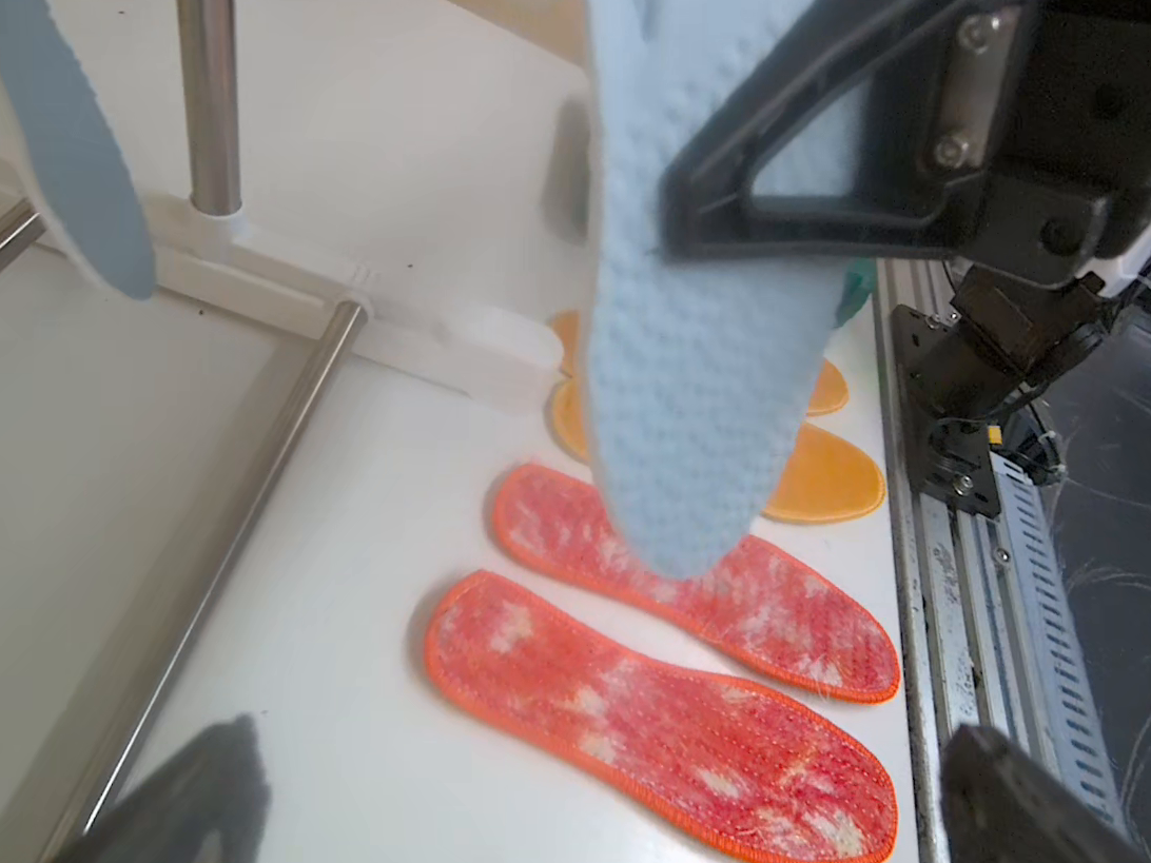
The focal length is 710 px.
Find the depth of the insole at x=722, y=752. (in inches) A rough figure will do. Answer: 13 in
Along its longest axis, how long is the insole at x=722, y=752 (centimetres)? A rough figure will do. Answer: 24 cm
